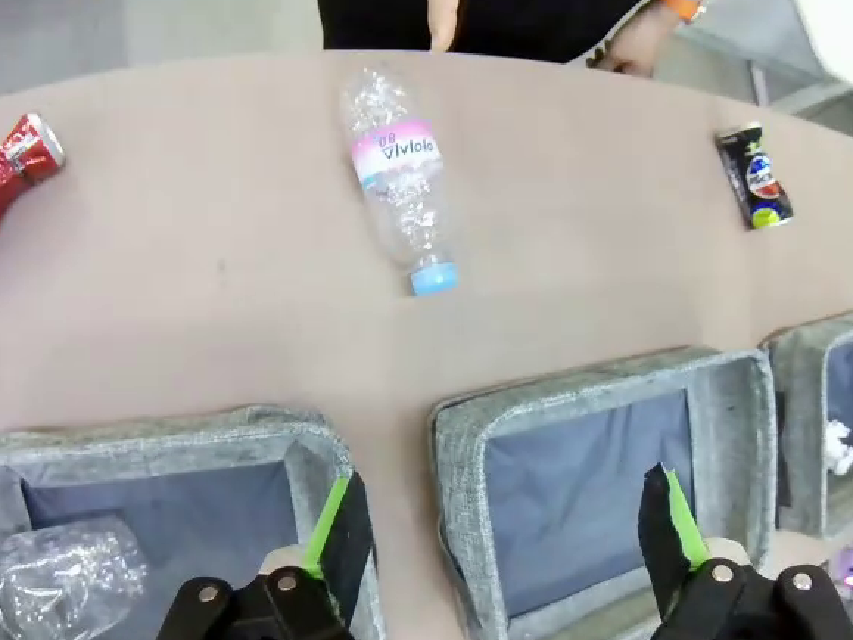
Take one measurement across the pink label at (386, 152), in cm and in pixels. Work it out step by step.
Real size ≈ 5.8 cm
Endpoints: (353, 164), (433, 136)
Size in the image = √((433 - 353)² + (164 - 136)²) = 85 px
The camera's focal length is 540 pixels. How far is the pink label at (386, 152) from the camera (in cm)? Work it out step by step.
Distance = focal length · real size / size in the image = 540 · 5.8 / 85 = 36.8 cm
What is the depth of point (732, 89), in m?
1.75
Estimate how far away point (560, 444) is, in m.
0.42
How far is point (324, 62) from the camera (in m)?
0.37
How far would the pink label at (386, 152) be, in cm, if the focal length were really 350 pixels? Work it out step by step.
Distance = focal length · real size / size in the image = 350 · 5.8 / 85 = 23.9 cm
